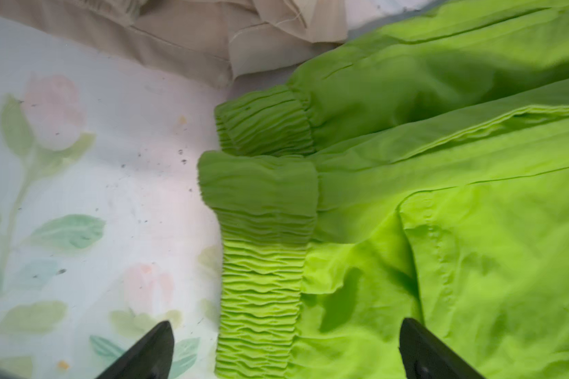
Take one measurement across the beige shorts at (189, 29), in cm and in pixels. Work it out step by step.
True size ≈ 19.6 cm
Edge pixels: (41, 29), (347, 29)
Size in pixels = 347 - 41 = 306 px
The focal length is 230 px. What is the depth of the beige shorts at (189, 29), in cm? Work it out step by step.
Distance = focal length · true size / size in pixels = 230 · 19.6 / 306 = 14.7 cm
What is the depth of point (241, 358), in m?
0.140
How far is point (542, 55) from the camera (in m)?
0.153
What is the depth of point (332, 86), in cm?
14.6
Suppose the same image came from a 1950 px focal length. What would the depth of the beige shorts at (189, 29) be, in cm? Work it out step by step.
Distance = focal length · true size / size in pixels = 1950 · 19.6 / 306 = 124.9 cm
